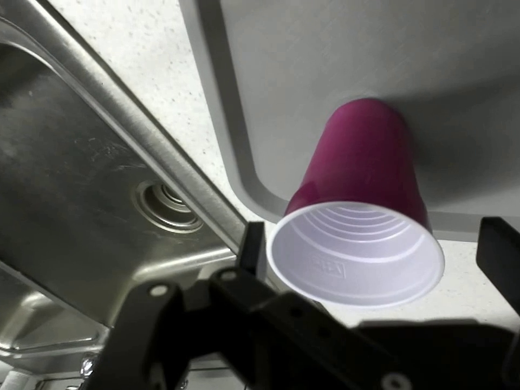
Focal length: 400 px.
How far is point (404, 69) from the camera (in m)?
0.255
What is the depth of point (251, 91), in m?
0.286
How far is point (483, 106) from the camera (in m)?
0.263
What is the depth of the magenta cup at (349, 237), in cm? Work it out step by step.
Actual size ≈ 11.1 cm
Opposite edges: (321, 135), (369, 307)
Apparent size = sqrt((369 - 321)^2 + (307 - 135)^2) = 179 px
Distance = focal length * actual size / apparent size = 400 * 11.1 / 179 = 24.8 cm
